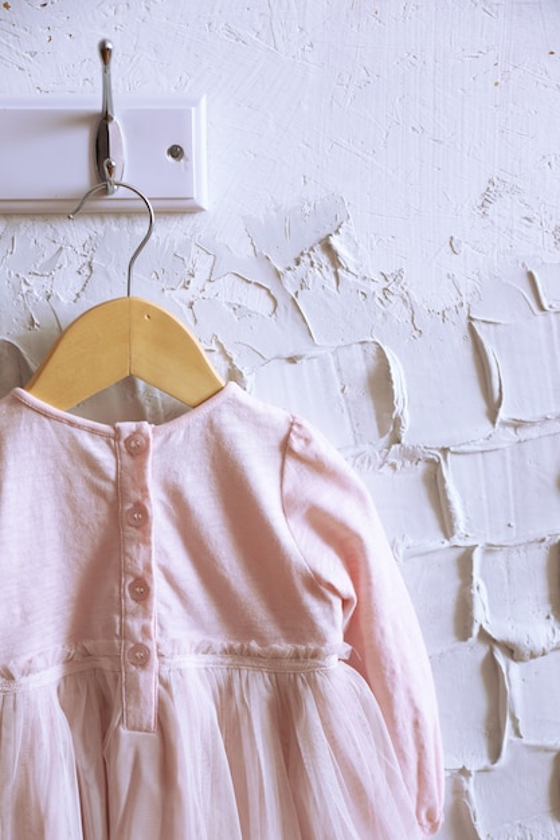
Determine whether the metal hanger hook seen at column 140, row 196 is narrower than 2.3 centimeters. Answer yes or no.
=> No
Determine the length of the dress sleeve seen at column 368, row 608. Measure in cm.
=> 22.2 centimeters
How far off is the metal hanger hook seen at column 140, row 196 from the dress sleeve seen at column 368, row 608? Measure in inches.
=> 9.7 inches
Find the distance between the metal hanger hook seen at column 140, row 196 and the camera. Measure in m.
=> 0.707 meters
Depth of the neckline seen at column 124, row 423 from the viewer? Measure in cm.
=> 69.2 centimeters
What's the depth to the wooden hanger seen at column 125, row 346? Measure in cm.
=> 68.2 centimeters
